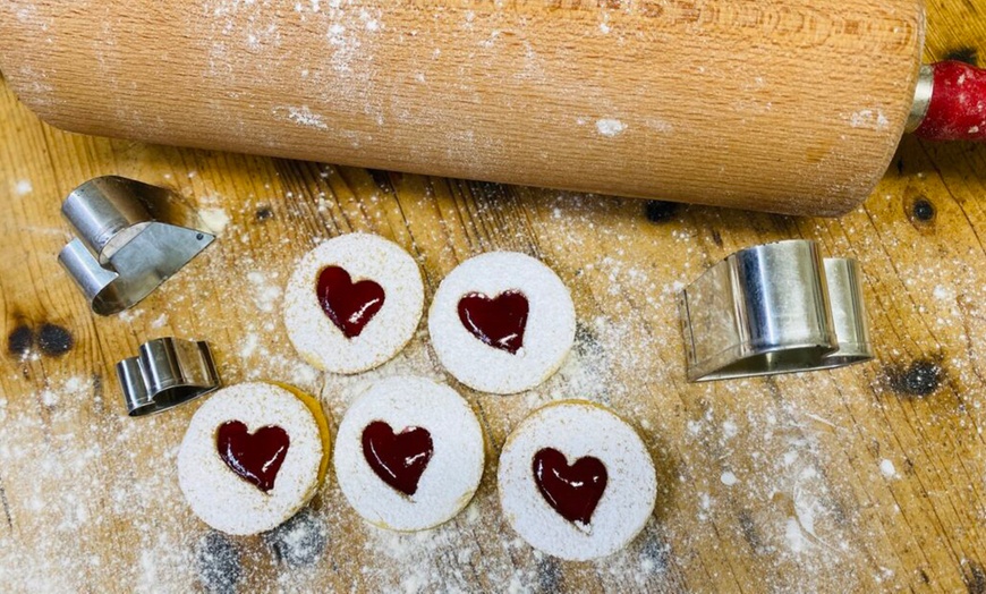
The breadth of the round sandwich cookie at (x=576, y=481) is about 4.8 centimetres.
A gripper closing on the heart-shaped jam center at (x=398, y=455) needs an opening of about 2.1 centimetres.
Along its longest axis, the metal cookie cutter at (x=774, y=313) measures 5.2 centimetres.
